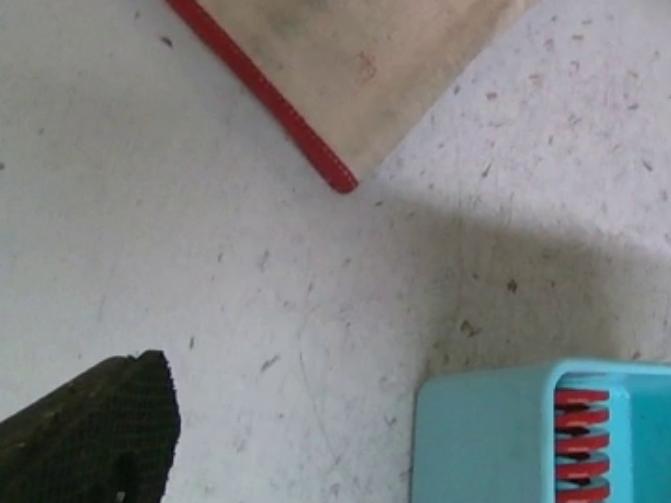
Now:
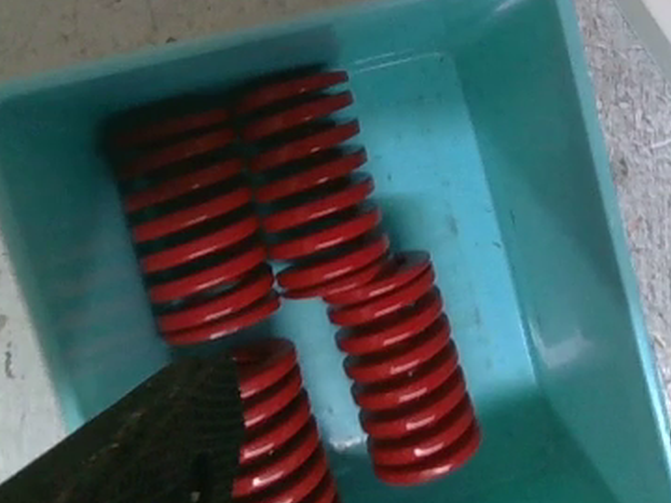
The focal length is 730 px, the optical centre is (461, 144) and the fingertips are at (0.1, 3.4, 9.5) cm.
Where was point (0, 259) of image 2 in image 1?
[298, 471]
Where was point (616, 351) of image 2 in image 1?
out of view
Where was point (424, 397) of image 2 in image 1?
out of view
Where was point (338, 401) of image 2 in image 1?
out of view
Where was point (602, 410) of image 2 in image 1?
out of view
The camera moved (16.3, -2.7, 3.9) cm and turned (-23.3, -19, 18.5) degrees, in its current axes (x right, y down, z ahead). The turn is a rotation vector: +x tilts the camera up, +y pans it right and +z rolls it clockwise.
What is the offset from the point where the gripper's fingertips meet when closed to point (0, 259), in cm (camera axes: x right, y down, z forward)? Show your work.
In image 1: (298, 471)
Lens distortion: small
Without the rotation = (298, 471) rotated by (23.3, 19, -18.5) degrees = (602, 150)
Shift in x = 602 − 0 = 602 px
Pixels from centre = 602 − 461 = 141 px
Depth = (focal length × move right − pixels from centre × move ahead) ÷ shift = (730 × 16.3 − 141 × 3.9) ÷ 602 = (11899 − 549.9) ÷ 602 = 11349.1 ÷ 602 = 18.9 cm
Right of the camera ≈ -12.1 cm
Down from the camera ≈ 3.0 cm
Offset = (right, down, depth) − fingertips = (-12.1, 3.0, 18.9) − (0.1, 3.4, 9.5) = (-12.2, -0.4, 9.4) cm
Would the fingertips close on that exact spot? no
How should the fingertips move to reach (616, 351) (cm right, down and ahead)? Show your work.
In image 1: out of view, so can't triangulate
Estimated depth ≈ 15.5 cm
Right of the camera = (x − centre x) × depth ÷ focal length = (616 − 461) × 15.5 ÷ 730 = 3.3 cm
Down from the camera = (y − centre y) × depth ÷ focal length = (351 − 144) × 15.5 ÷ 730 = 4.4 cm
Offset = (right, down, depth) − fingertips = (3.3, 4.4, 15.5) − (0.1, 3.4, 9.5) = (3.2, 1.0, 6.0) cm
Would the fingertips close on that exact spot? no
